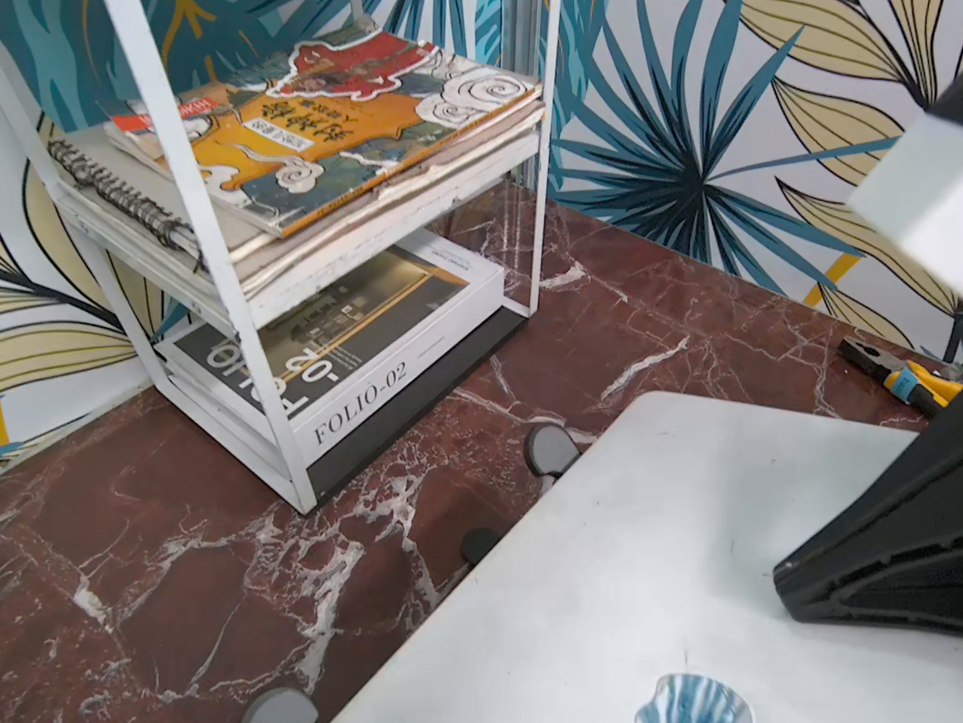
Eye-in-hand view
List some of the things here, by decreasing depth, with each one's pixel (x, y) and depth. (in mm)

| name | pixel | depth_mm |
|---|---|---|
| white book | [340, 356] | 466 |
| colorful illustrated book | [283, 142] | 348 |

